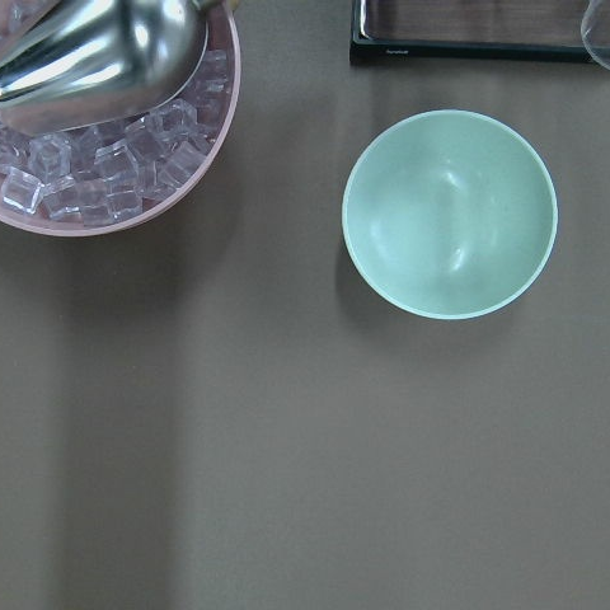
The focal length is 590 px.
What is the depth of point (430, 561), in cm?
42.1
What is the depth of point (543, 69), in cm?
43.4
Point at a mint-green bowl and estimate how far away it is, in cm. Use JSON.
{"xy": [450, 202], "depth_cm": 42.4}
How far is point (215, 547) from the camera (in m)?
0.43
